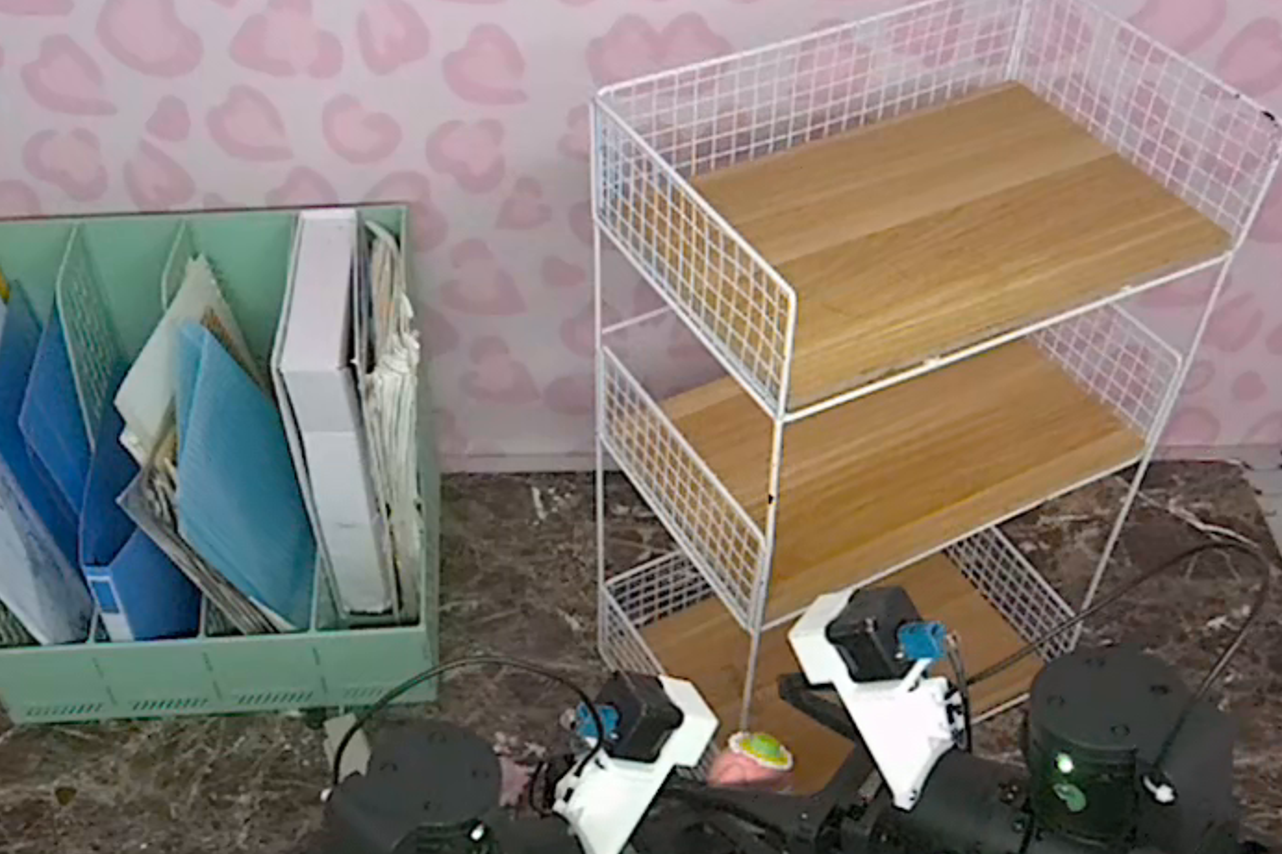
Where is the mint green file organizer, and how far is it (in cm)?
(245, 669), 103.1 cm
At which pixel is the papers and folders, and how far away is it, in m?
(223, 488), 0.957 m
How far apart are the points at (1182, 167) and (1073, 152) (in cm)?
6.5
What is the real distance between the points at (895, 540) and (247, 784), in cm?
51.1
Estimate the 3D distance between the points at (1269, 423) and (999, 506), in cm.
53.5
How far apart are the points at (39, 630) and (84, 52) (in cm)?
41.3
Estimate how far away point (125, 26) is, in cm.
96.5
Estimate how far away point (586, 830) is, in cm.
65.1
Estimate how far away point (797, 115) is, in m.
0.819
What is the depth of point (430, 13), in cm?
96.9
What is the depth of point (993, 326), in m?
0.724
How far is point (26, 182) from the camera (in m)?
1.056
